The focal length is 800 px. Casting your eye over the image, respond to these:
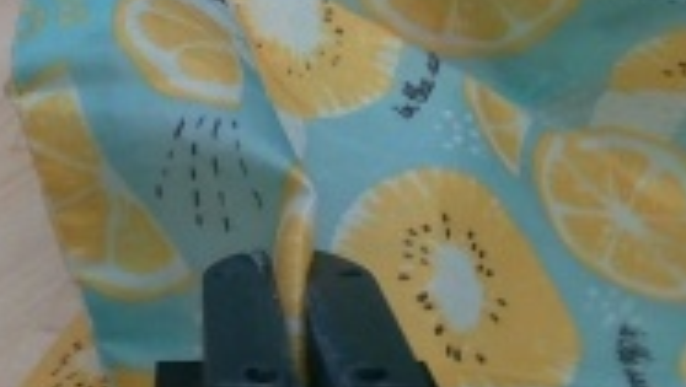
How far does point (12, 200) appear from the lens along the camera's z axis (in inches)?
8.26

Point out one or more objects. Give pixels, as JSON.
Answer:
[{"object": "cloth", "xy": [525, 200]}]

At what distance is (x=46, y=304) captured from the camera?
197 mm

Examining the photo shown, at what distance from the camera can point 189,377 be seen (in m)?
0.088

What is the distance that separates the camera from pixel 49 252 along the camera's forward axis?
0.203 meters

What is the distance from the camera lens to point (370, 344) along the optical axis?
85 millimetres

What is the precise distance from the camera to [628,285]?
18.7 cm

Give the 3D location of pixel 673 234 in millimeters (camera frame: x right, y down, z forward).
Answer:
(72, 10, 194)

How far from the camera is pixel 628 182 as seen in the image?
0.646 ft

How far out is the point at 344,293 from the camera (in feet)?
0.318
